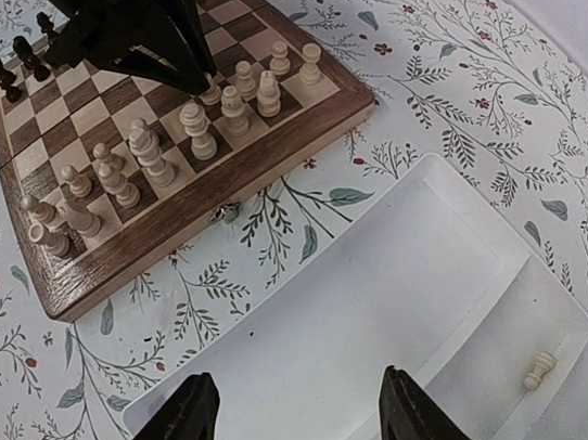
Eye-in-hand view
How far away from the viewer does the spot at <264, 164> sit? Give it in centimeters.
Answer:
25
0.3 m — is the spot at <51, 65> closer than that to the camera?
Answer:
yes
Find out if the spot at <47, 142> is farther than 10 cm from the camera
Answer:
yes
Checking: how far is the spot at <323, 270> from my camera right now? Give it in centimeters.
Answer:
25
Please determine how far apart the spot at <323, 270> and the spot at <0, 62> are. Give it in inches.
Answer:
14
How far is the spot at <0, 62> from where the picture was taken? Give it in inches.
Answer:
10
